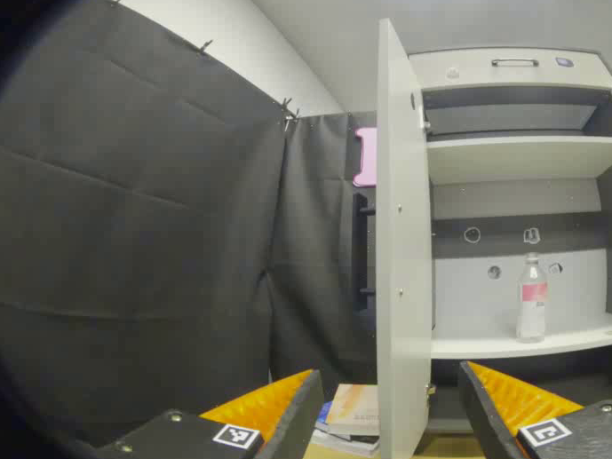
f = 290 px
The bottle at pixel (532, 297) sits 391 millimeters from the camera.
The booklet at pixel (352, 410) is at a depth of 621 millimeters.
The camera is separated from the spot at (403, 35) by 1542 millimeters.
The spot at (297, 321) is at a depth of 1056 millimeters.
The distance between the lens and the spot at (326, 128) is 1265 millimeters.
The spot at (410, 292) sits 294 millimeters from the camera.
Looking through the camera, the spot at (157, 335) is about 708 millimeters away.
